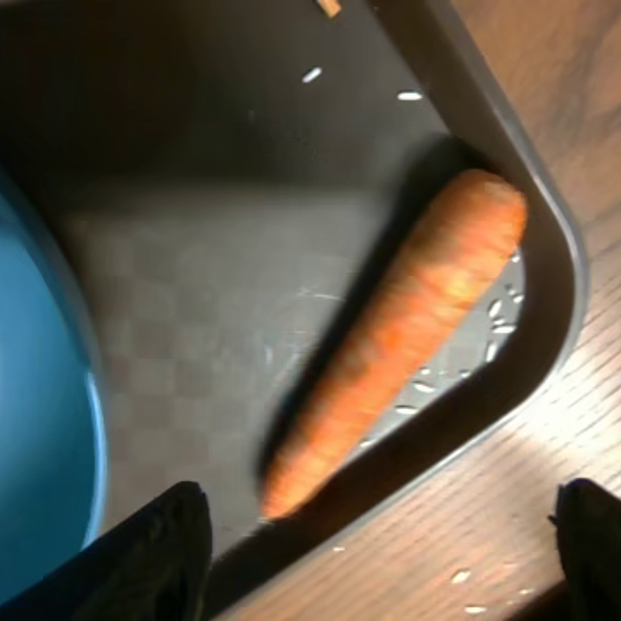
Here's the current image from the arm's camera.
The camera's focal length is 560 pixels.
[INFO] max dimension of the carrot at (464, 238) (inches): 5.3
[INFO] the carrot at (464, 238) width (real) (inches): 0.9
